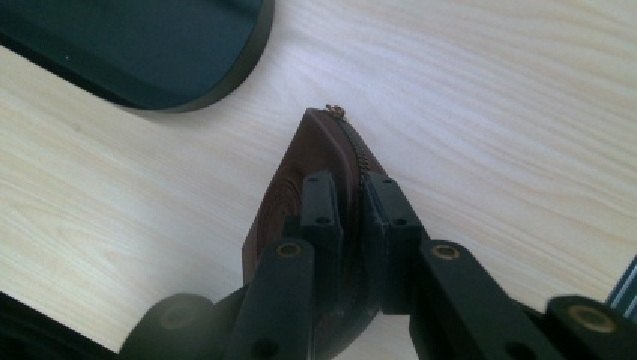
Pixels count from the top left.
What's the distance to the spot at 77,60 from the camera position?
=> 23.6 centimeters.
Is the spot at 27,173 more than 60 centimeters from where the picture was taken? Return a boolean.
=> False
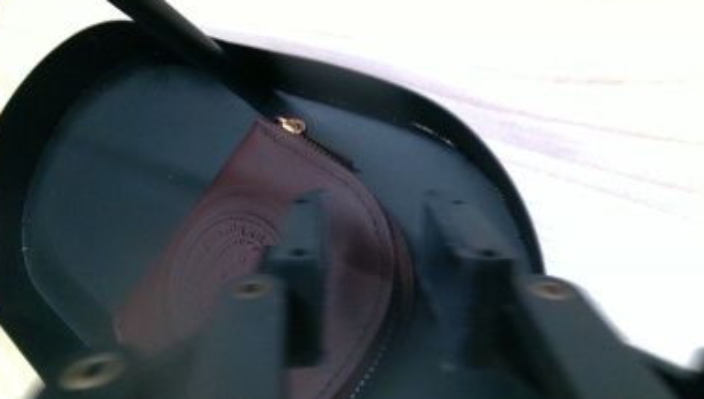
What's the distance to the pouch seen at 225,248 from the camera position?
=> 11.2 centimeters.
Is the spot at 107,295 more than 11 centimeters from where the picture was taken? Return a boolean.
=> True
